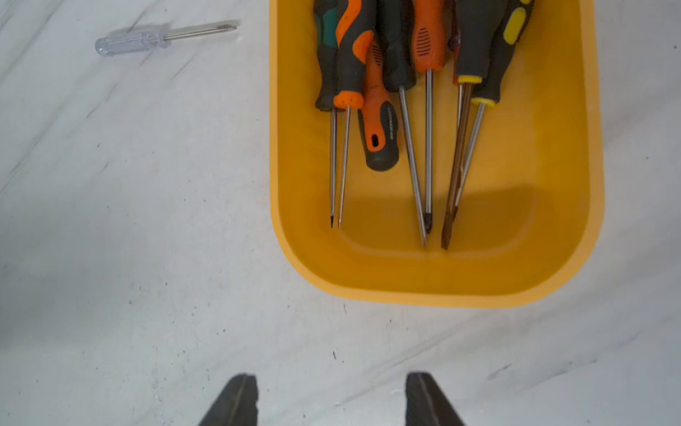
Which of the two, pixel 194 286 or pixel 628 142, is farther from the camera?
pixel 194 286

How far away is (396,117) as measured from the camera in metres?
0.242

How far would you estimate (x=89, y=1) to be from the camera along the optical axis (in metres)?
0.355

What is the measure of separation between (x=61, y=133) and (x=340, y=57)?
0.308 m

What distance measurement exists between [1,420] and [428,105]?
1.609ft

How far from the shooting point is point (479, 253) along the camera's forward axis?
241 mm

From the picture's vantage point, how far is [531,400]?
9.30 inches

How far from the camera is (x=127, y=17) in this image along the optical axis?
0.340 metres

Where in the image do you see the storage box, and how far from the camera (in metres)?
[289, 87], 0.227 metres

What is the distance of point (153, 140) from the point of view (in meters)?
0.327

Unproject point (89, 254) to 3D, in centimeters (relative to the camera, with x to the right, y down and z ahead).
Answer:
(-23.4, 3.5, 34.9)

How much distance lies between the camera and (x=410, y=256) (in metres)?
0.254

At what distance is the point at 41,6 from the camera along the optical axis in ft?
1.234

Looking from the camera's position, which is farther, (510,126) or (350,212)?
(350,212)

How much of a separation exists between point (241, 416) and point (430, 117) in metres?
0.208

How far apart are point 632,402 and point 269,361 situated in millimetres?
226

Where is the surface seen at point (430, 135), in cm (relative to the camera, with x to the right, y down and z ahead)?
(5.9, -4.8, 24.7)

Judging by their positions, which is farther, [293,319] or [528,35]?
[293,319]
